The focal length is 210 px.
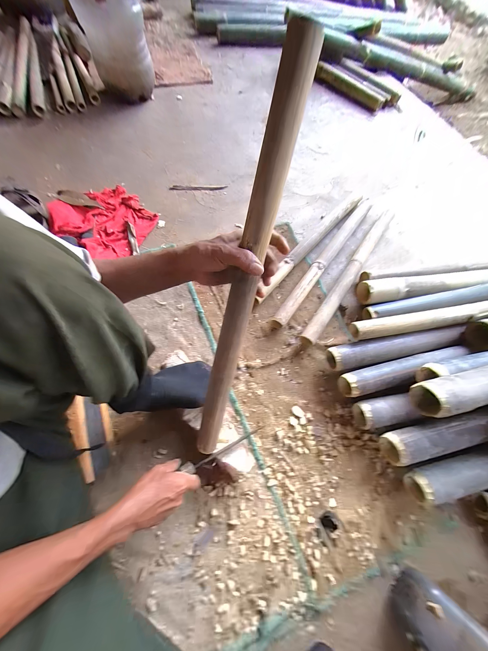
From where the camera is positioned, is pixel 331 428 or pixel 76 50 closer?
pixel 331 428

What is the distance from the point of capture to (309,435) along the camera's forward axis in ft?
1.81

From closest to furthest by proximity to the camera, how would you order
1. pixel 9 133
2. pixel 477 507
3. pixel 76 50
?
1. pixel 477 507
2. pixel 9 133
3. pixel 76 50

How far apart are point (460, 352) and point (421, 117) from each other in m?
1.29

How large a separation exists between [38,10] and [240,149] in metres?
1.05

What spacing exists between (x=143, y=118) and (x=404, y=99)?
1262 millimetres

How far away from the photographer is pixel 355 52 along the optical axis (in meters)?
0.95

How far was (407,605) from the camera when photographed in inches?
15.73

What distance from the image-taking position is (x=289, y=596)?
434 millimetres

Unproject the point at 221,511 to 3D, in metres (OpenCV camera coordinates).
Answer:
(-0.050, 0.421, 0.483)

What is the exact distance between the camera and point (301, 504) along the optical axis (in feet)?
1.63

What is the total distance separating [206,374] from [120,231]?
0.59 meters

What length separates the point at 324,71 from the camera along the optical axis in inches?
32.42

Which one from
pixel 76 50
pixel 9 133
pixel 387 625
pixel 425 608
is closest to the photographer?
pixel 425 608

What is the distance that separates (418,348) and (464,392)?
9.17 inches

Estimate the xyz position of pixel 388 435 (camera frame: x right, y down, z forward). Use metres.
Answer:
(0.341, 0.260, 0.506)

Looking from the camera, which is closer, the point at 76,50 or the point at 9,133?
the point at 9,133

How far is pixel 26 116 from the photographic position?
864 millimetres

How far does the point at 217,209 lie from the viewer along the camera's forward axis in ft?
2.67

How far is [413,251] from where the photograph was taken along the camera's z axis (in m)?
0.81

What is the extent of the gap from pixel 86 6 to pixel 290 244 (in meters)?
1.09

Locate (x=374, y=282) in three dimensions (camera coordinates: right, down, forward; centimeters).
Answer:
(38.5, -12.5, 62.9)

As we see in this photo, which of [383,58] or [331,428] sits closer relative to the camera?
[331,428]
